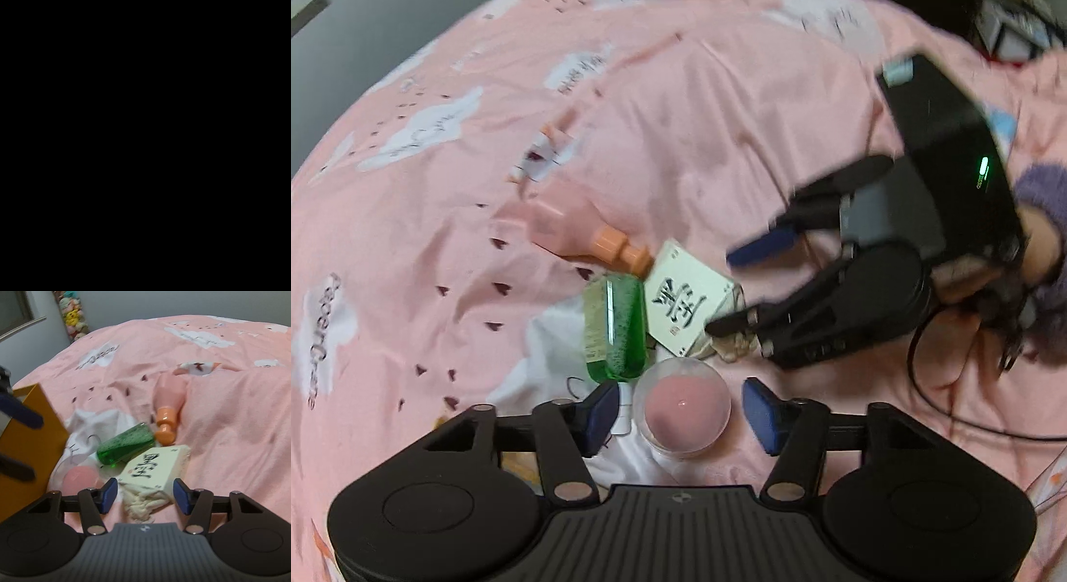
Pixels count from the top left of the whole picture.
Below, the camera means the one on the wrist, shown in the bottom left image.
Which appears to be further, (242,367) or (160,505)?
(242,367)

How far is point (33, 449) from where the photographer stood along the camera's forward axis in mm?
179

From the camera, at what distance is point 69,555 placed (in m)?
0.037

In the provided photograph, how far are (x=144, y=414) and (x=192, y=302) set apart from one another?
5.958 ft

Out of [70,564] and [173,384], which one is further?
[173,384]

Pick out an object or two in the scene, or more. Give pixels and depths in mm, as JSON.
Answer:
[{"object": "cream printed box", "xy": [155, 467], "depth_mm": 180}, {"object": "pink bedspread", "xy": [249, 425], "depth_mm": 153}, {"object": "orange-walled box", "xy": [25, 447], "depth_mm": 164}]

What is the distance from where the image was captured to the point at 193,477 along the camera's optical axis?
167 mm

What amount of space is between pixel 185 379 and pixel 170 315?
69.57 inches

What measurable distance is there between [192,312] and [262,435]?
1.876 meters

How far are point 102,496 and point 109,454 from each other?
0.380 feet

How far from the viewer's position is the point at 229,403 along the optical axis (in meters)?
0.174

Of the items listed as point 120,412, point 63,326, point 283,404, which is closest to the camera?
point 283,404

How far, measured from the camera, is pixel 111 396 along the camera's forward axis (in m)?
0.274

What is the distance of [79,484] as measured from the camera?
166 mm

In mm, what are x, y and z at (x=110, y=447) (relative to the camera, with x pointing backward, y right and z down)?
(-208, -44, 13)

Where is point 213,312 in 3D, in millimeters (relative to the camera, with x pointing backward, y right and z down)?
(-1318, 719, -1343)

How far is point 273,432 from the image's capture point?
12.6 cm

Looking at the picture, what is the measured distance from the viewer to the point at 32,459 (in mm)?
174
